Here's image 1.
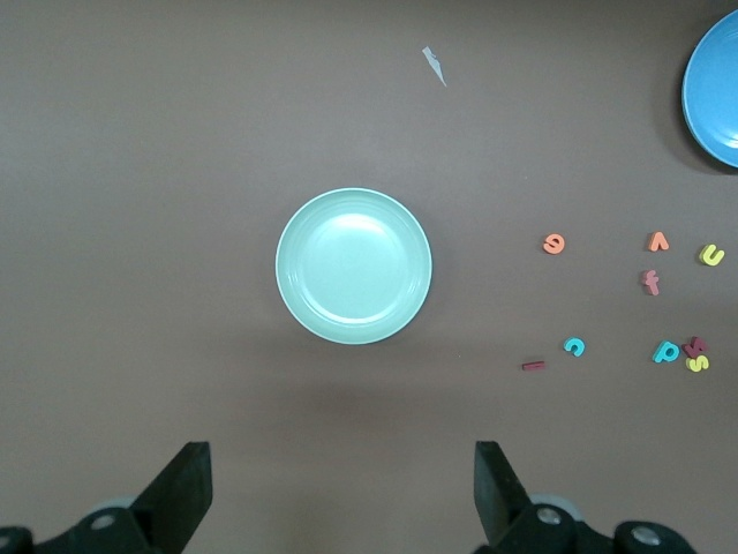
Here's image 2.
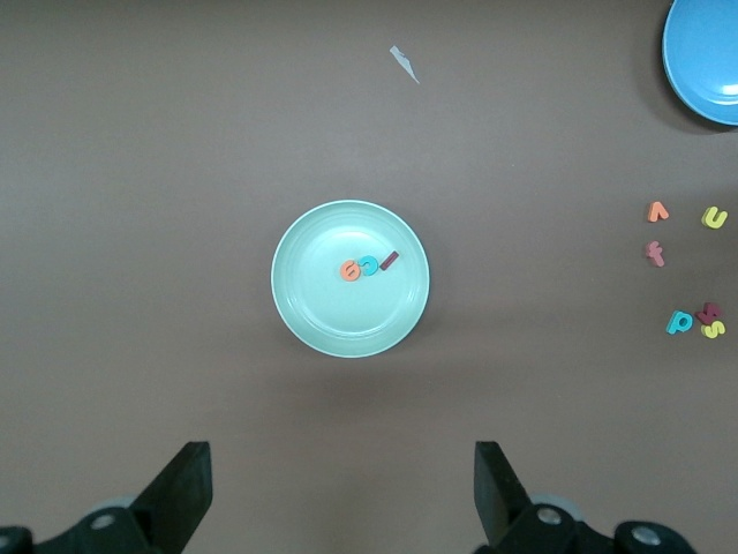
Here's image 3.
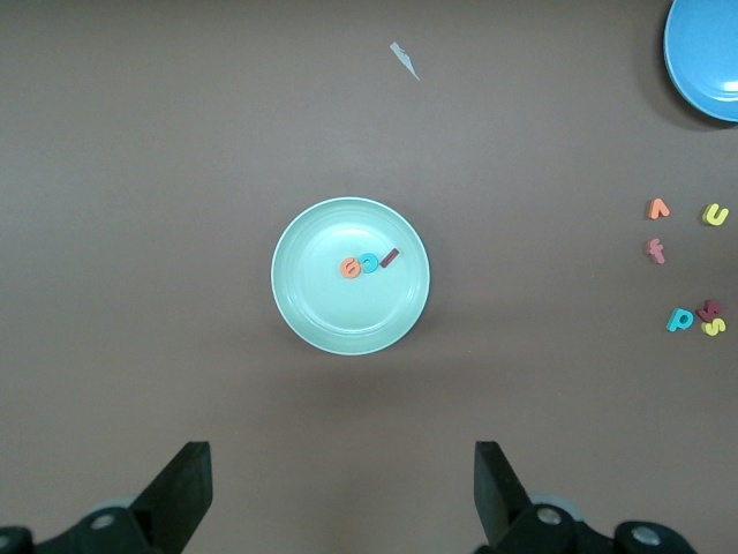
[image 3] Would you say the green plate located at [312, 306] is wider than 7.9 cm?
yes
